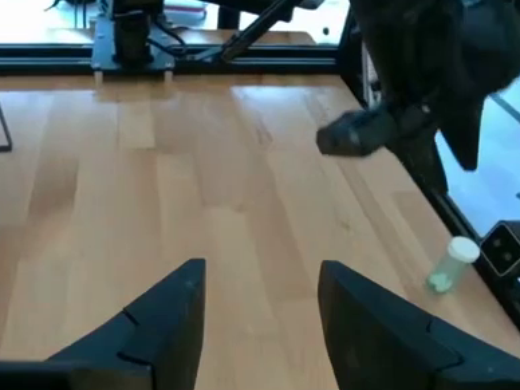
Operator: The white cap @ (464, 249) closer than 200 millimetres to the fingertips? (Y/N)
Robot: N.
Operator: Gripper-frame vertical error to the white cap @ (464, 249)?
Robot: Down by 126 millimetres.
